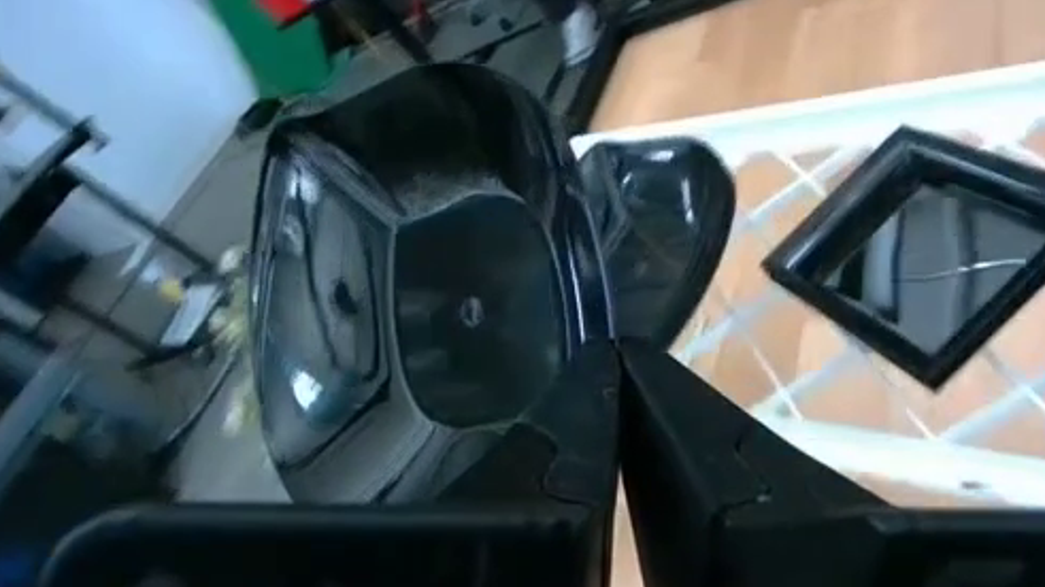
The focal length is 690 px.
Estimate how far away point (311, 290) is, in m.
0.158
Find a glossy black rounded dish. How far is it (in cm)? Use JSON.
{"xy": [418, 320], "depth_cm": 14.7}
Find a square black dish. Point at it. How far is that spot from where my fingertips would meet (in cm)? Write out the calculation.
Where the fingertips would meet: pixel (619, 370), depth ≈ 11.0 cm
Square black dish: pixel (935, 254), depth ≈ 18.9 cm
Forward = object depth − fingertip depth = 18.9 − 11.0 = 7.9 cm
Right of the fingertips ≈ 9.5 cm
Down from the fingertips ≈ -1.8 cm
Straight-line distance = √(forward² + right² + down²) = √(7.9² + 9.5² + (-1.8)²) = 12.5 cm
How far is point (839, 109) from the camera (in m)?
0.253
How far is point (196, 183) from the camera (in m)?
4.782
